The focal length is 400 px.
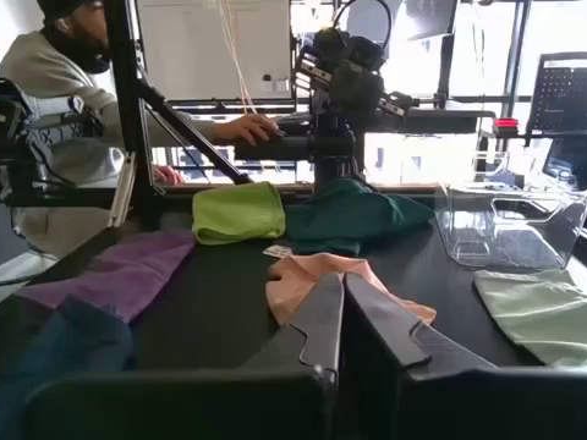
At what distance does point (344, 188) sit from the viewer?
64.6 centimetres

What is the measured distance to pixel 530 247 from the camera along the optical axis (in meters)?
0.505

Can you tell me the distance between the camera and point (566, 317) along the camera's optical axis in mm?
365

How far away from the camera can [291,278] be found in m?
0.430

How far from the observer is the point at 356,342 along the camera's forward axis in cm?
8.4

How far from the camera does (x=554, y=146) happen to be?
221.6 cm

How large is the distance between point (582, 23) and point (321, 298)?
10.139 ft

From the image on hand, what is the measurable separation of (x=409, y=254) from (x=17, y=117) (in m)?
0.693

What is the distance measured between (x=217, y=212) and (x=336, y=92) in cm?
27.8

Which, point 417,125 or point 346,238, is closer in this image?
point 346,238

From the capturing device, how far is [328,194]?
0.655 metres

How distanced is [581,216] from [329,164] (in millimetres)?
404

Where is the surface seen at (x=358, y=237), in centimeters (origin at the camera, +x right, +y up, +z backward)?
(9.4, -2.5, -56.8)

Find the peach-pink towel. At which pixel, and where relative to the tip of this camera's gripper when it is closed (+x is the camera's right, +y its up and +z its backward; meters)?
[294, 281], offset (-0.013, -0.045, -0.311)

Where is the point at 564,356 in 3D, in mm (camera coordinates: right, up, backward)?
(219, -110, -312)

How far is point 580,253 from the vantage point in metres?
0.534
